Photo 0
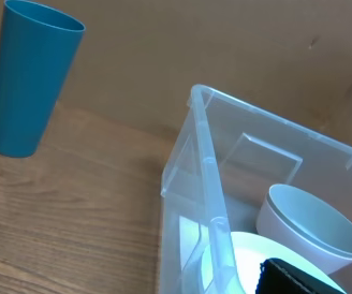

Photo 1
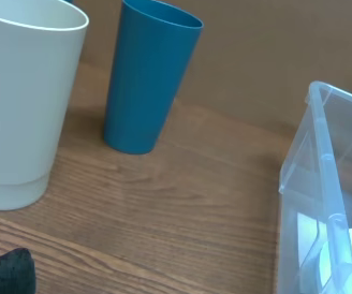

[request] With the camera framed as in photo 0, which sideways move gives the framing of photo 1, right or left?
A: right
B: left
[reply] B
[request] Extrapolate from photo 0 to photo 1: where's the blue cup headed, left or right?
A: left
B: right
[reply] B
